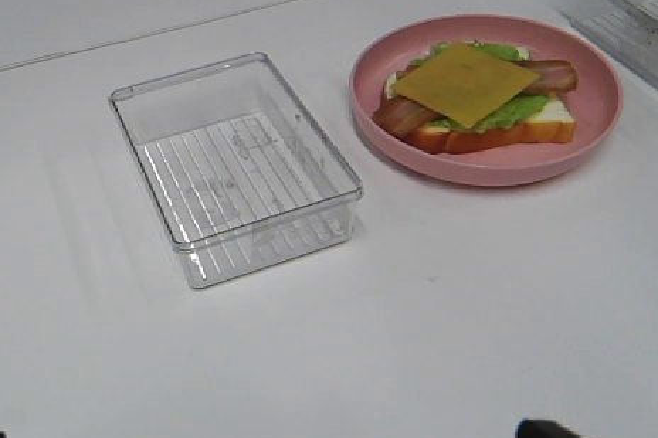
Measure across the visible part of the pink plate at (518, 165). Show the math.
Actual size ≈ 20.5 cm
Edge pixels: (352, 99), (621, 99)
Apparent size = 621 − 352 = 269 px
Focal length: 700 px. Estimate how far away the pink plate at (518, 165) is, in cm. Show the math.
Depth = focal length × actual size / apparent size = 700 × 20.5 / 269 = 53.3 cm
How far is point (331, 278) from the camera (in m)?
0.478
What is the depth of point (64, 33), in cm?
71.1
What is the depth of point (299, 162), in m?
0.556
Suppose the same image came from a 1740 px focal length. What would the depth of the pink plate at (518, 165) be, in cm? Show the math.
Depth = focal length × actual size / apparent size = 1740 × 20.5 / 269 = 132.6 cm
